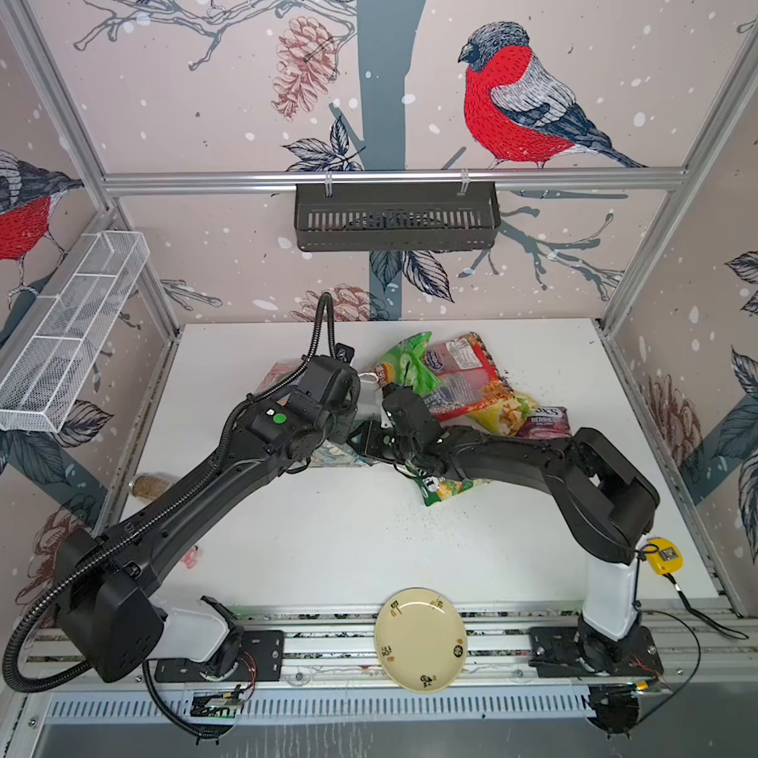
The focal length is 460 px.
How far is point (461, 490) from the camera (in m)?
0.914
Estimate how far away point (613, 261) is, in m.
1.129
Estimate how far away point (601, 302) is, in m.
1.228
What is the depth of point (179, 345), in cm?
120.9
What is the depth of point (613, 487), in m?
0.537
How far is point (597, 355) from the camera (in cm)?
117.3
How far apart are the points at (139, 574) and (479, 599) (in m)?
0.599
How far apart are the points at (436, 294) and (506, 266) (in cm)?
18.9
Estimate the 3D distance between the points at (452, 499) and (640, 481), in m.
0.431
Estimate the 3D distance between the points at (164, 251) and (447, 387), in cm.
73.3
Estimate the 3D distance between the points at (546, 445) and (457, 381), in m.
0.476
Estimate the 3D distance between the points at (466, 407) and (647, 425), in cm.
45.6
